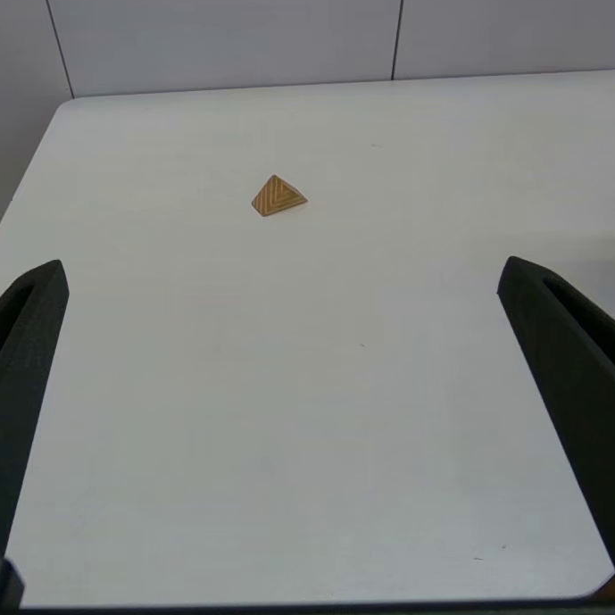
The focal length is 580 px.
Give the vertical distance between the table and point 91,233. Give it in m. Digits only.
0.00

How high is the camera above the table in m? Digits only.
0.31

